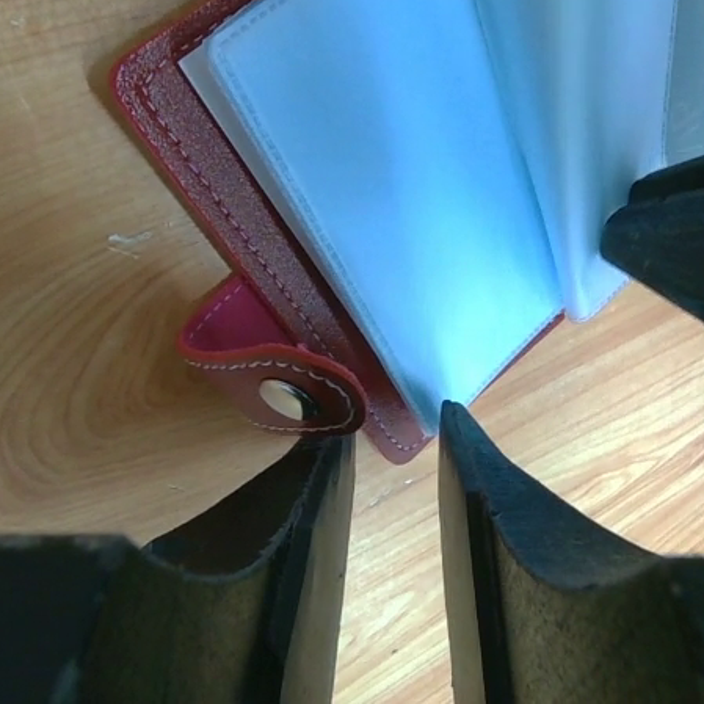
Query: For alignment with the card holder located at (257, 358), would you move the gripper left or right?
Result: I'm going with left.
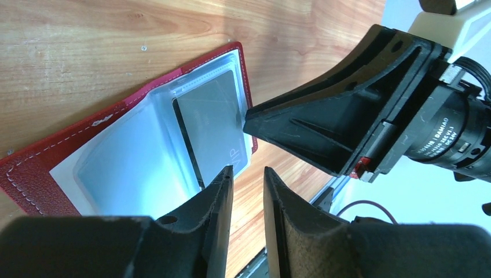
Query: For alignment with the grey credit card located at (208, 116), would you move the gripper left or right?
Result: I'm going with left.
